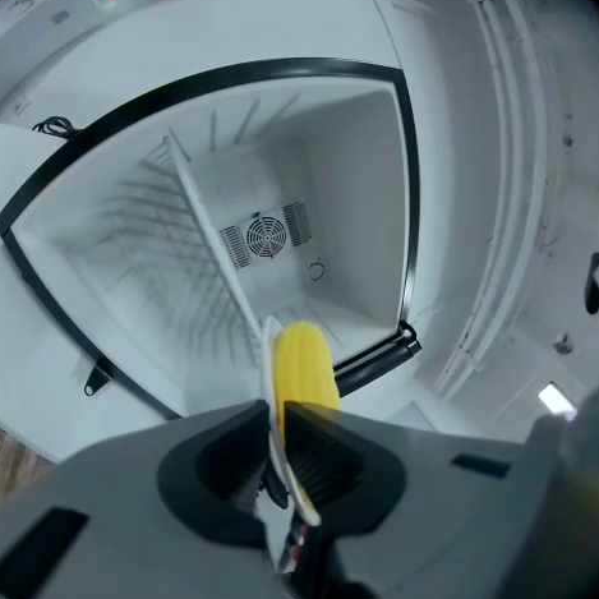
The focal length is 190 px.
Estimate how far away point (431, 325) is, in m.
1.69
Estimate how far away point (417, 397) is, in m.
2.23
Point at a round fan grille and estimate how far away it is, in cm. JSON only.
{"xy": [265, 234], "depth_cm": 35.5}
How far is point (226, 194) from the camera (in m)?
0.30
